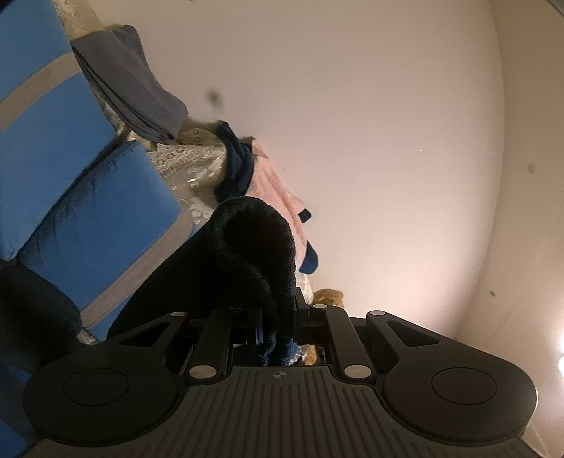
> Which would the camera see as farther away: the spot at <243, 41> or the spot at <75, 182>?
The spot at <243, 41>.
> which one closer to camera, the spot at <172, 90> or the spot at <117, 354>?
The spot at <117, 354>.
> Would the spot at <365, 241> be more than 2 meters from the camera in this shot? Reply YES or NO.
NO.
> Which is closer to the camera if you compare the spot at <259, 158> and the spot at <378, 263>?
The spot at <259, 158>.
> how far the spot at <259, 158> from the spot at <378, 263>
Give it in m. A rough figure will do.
0.80 meters.
